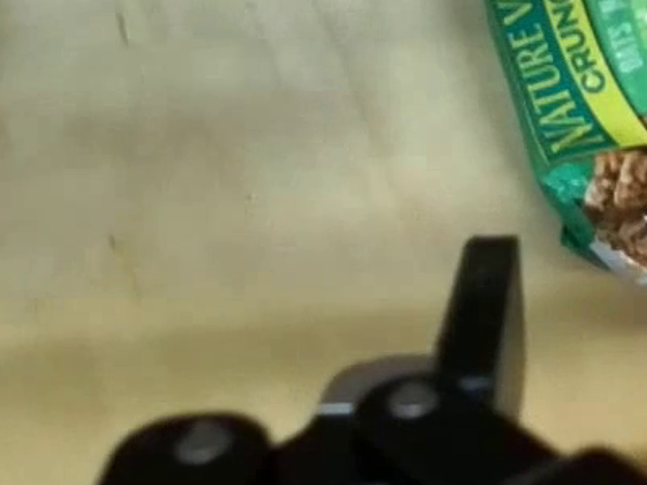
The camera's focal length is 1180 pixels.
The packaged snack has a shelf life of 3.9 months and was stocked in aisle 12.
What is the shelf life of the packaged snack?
3.9 months
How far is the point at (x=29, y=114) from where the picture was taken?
30.7 centimeters
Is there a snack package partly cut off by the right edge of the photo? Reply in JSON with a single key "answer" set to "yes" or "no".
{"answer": "yes"}
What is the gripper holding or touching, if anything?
The gripper doesn't appear to be holding or touching anything.
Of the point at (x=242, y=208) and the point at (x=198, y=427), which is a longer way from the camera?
the point at (x=242, y=208)
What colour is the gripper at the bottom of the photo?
The gripper is mostly black.
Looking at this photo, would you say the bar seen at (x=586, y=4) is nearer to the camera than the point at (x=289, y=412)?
yes
